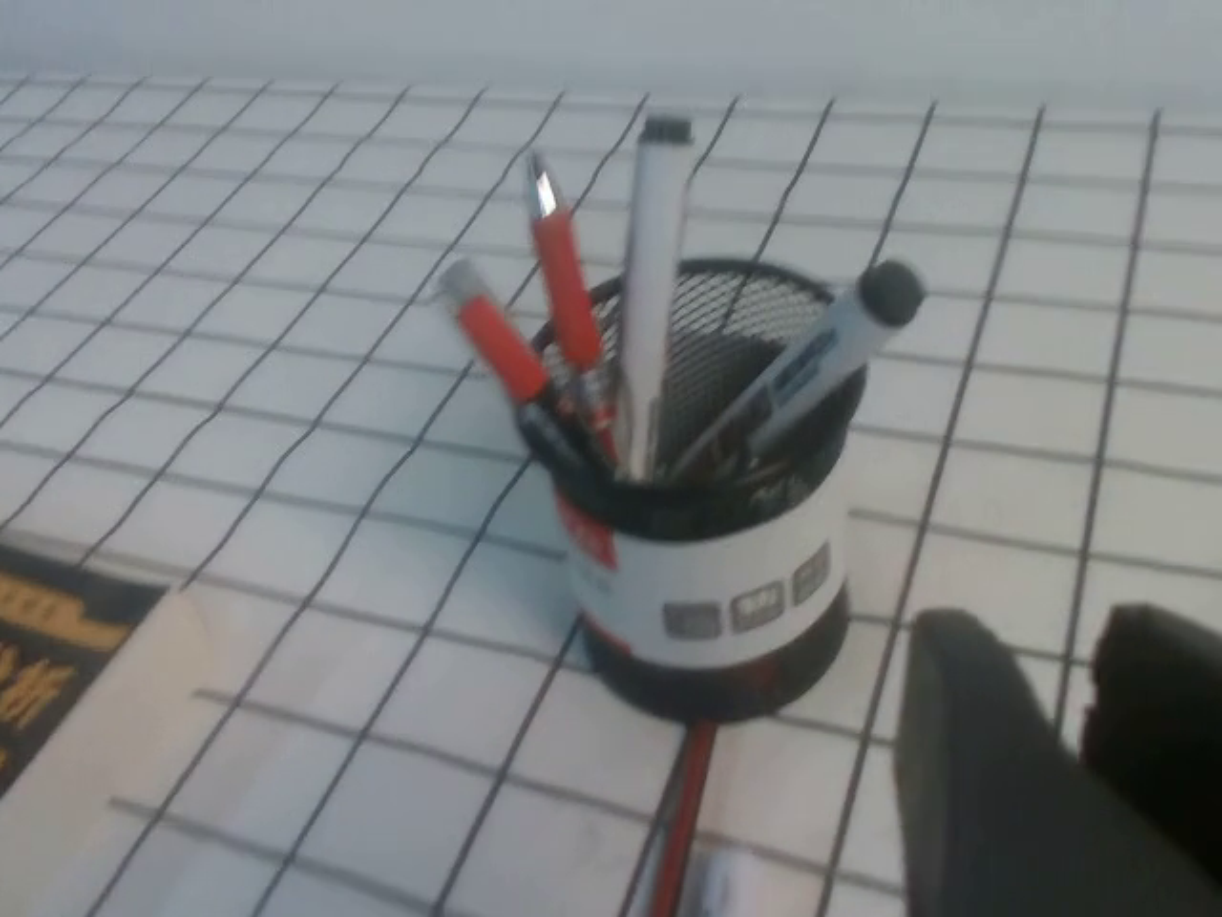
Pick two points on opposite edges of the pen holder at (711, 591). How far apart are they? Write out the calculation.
True size: about 13.4 cm
Edges: (675, 718), (708, 261)
Size in the image = sqrt((708 - 675)^2 + (718 - 261)^2) = 458 px
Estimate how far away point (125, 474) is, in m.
0.471
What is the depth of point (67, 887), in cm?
33.9
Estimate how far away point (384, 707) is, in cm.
36.5
